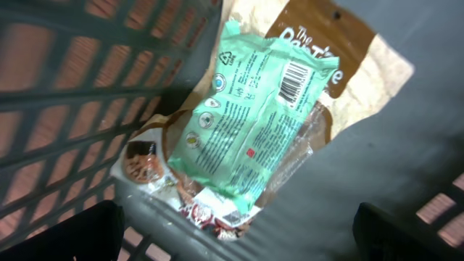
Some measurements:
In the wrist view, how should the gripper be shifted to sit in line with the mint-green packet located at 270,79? 1.0in to the right, 1.3in up
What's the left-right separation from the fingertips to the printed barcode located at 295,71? 1.7in to the right
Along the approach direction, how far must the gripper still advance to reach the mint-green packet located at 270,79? around 3.4in
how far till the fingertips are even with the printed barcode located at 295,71 around 3.4in
